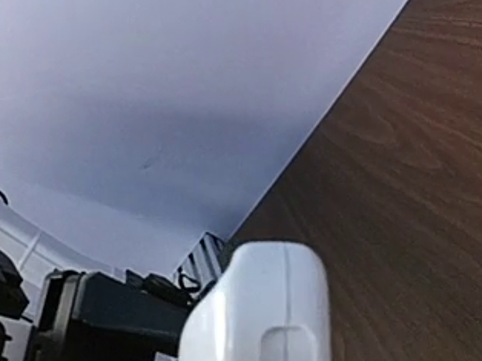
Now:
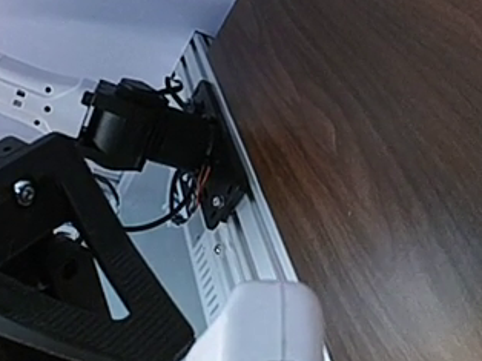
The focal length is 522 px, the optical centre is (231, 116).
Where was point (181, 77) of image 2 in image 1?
[190, 273]
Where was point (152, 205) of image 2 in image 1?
out of view
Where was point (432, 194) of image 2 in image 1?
out of view
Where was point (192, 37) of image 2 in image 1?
[203, 238]
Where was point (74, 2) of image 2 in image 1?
[99, 187]
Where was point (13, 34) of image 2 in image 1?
[34, 204]
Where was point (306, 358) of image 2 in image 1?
on the gripper
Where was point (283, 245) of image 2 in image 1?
out of view
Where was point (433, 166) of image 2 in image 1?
out of view
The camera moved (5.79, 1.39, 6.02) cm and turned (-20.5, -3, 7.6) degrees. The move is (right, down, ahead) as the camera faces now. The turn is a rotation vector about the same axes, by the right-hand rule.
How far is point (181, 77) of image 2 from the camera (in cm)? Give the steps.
Match in image 1: (190, 273)
Lens distortion: too large to triangulate
Estimated depth ≈ 73.2 cm
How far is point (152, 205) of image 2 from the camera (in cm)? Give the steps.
Match in image 1: out of view, so can't triangulate
Estimated depth ≈ 67.9 cm
